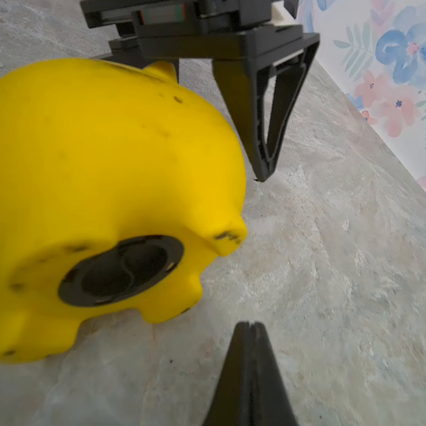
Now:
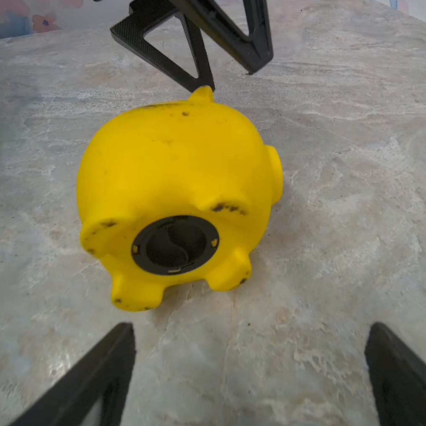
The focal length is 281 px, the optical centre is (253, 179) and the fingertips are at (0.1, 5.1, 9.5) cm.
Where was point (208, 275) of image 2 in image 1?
[144, 304]
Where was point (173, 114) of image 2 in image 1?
[163, 94]
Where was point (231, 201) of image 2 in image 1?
[237, 230]
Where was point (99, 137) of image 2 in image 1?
[34, 86]
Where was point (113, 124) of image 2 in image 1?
[62, 73]
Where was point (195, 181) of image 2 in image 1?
[199, 198]
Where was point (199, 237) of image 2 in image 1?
[153, 258]
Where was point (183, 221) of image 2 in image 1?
[153, 241]
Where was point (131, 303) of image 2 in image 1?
[28, 352]
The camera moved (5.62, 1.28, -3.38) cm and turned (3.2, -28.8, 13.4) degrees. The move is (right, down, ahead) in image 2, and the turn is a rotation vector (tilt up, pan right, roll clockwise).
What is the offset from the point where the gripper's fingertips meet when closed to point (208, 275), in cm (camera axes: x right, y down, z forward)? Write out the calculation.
Same point in image 1: (144, 304)
Lens distortion: small
Without the rotation = (144, 304) rotated by (-3.2, 28.8, -13.4) degrees = (322, 324)
Disparity in x = 322 - 208 = 114 px
Pixels from centre = 322 - 253 = 69 px
Depth = (focal length × move right - pixels from centre × move ahead) / disparity = (281 × 5.62 - 69 × (-3.38)) / 114 = (1579.22 - (-233.22)) / 114 = 1812.44 / 114 = 15.9 cm
Right of the camera ≈ -2.6 cm
Down from the camera ≈ 5.1 cm
Offset = (right, down, depth) - fingertips = (-2.6, 5.1, 15.9) - (0.1, 5.1, 9.5) = (-2.7, 0.0, 6.4) cm
If I closed now, would that point be between the fingertips? no
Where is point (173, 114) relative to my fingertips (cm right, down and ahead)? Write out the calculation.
Same point in image 1: (163, 94)
Lens distortion: small
Without the rotation = (163, 94) rotated by (-3.2, 28.8, -13.4) degrees = (292, 120)
Disparity in x = 292 - 173 = 119 px
Pixels from centre = 292 - 253 = 39 px
Depth = (focal length × move right - pixels from centre × move ahead) / disparity = (281 × 5.62 - 39 × (-3.38)) / 119 = (1579.22 - (-131.82)) / 119 = 1711.04 / 119 = 14.4 cm
Right of the camera ≈ -4.1 cm
Down from the camera ≈ -3.1 cm
Offset = (right, down, depth) - fingertips = (-4.1, -3.1, 14.4) - (0.1, 5.1, 9.5) = (-4.2, -8.2, 4.9) cm
If I closed now, would that point be between the fingertips? no
